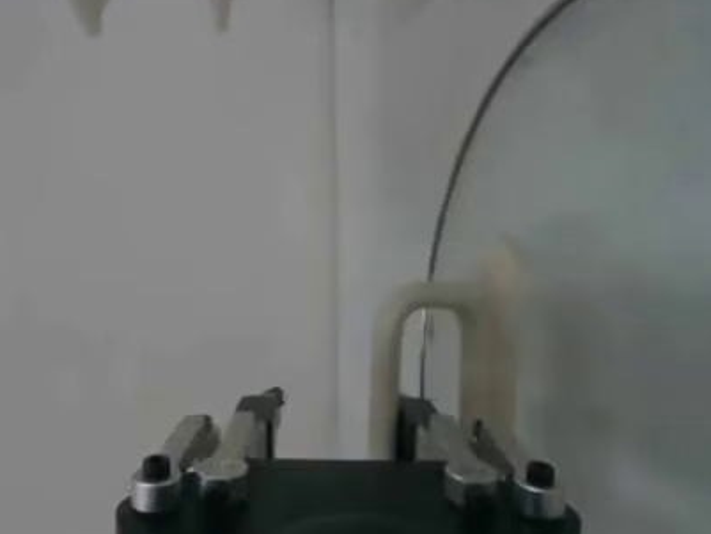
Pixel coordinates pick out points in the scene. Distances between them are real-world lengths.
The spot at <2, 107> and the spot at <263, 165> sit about 252 millimeters from each other.
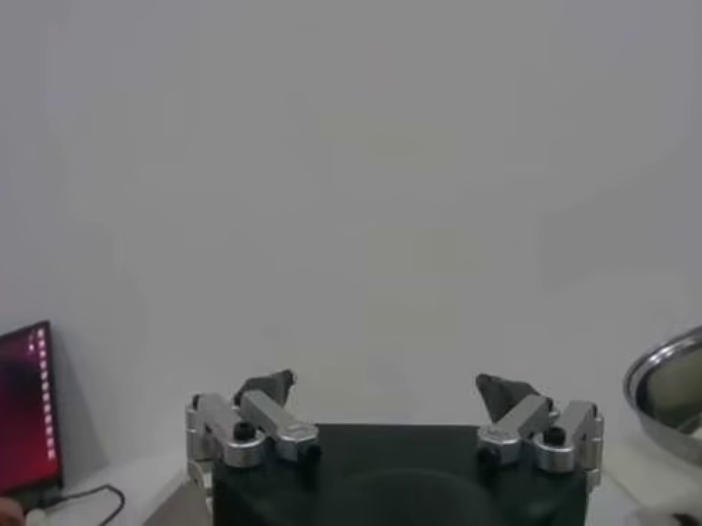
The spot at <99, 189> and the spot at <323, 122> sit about 369 millimeters from each other.
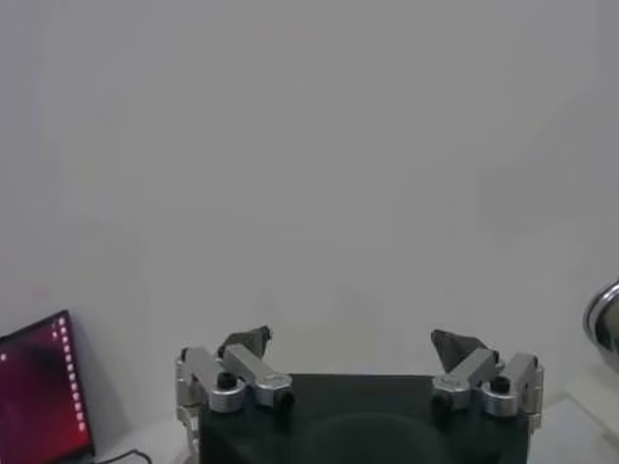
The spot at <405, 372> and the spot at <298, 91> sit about 486 millimeters from each other.
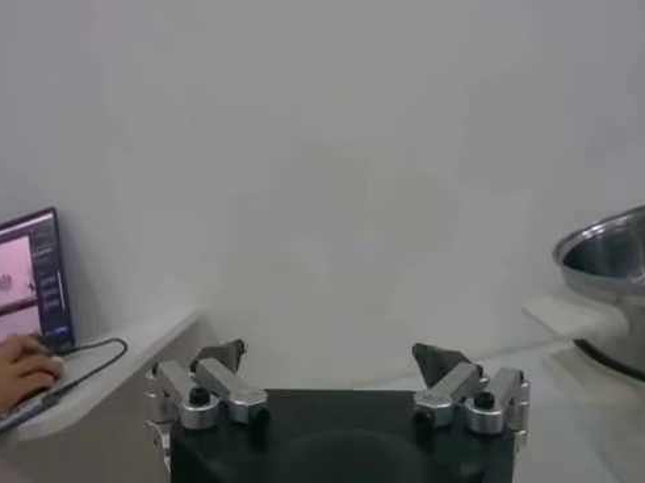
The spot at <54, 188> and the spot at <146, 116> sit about 226 millimeters from each other.
